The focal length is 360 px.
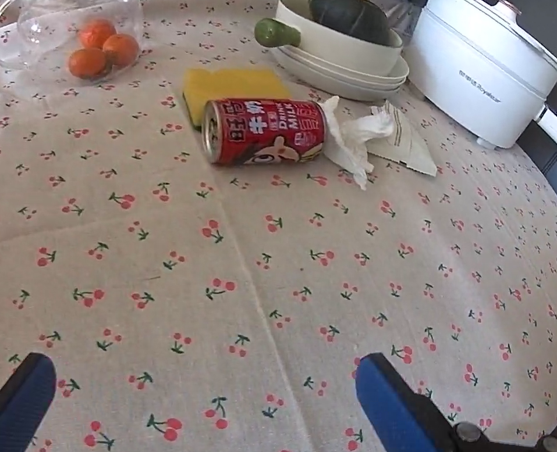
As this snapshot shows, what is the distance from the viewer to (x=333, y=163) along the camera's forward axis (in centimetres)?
31.1

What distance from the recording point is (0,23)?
30.6cm

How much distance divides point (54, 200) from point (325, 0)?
1.112 ft

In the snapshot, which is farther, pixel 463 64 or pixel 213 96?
pixel 463 64

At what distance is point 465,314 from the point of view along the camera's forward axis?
0.252 m

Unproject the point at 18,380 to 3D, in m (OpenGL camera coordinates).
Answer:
(-0.067, -0.041, -0.069)

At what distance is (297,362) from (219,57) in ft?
1.118

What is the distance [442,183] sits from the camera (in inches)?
13.30

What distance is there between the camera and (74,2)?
9.69 inches

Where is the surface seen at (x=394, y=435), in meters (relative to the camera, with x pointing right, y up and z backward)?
(0.034, -0.054, -0.080)

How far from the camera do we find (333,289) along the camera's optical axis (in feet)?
0.764

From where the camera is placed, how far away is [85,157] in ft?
0.794

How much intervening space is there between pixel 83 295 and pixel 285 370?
124 mm

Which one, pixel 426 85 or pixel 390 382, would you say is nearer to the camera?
pixel 390 382

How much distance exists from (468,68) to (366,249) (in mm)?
307

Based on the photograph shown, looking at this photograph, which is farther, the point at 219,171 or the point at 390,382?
the point at 219,171

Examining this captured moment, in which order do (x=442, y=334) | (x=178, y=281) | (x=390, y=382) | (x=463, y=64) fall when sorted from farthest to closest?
1. (x=463, y=64)
2. (x=442, y=334)
3. (x=178, y=281)
4. (x=390, y=382)

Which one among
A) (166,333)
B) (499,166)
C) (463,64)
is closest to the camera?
(166,333)

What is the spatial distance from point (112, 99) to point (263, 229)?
189 mm

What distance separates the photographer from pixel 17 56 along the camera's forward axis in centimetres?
30.5

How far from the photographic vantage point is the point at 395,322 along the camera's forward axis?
23.0 centimetres

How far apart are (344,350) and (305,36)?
0.293m

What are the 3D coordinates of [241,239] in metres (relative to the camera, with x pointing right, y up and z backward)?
(-0.024, -0.009, -0.235)
